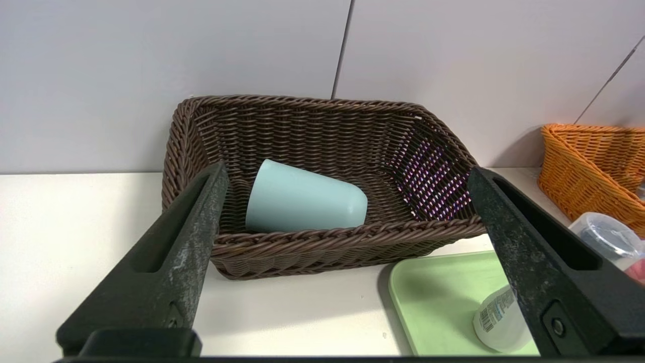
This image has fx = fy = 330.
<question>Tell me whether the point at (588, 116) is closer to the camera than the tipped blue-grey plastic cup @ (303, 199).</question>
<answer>No</answer>
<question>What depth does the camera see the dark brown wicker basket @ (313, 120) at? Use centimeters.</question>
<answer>37.8 centimeters.</answer>
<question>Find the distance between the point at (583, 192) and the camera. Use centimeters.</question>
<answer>About 42.8 centimeters from the camera.</answer>
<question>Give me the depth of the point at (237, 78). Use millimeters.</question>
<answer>The point at (237, 78) sits about 339 millimeters away.</answer>
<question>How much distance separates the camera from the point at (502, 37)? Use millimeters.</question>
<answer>Estimated at 373 millimeters.</answer>
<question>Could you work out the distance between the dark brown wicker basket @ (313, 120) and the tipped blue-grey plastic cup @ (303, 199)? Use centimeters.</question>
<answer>They're about 12.6 centimeters apart.</answer>
